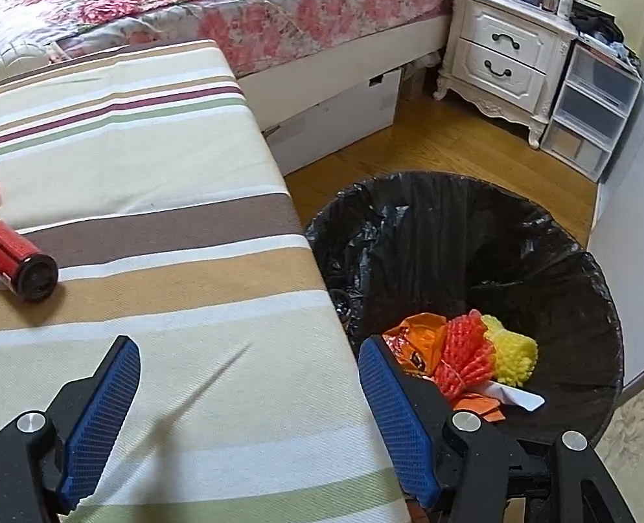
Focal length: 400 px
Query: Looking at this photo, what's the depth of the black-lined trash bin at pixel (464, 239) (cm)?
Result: Roughly 35.6 centimetres from the viewpoint.
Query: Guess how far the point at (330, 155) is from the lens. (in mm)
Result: The camera is 1307 millimetres from the point at (330, 155).
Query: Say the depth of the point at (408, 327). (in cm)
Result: The point at (408, 327) sits about 30.7 centimetres away.
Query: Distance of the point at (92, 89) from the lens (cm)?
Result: It's roughly 26.7 centimetres from the lens.
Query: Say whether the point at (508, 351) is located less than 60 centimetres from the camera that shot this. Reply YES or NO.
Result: YES.
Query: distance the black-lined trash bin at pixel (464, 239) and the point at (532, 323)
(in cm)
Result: 10.8 centimetres
